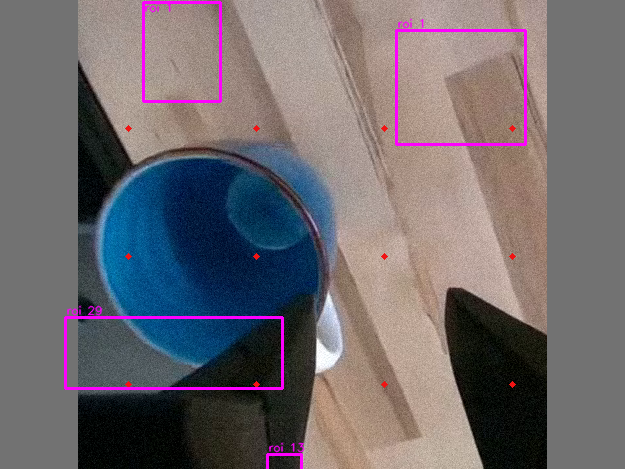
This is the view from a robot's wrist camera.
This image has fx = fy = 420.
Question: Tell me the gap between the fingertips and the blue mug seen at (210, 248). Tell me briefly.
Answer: Around 14.6 centimetres, I'd say.

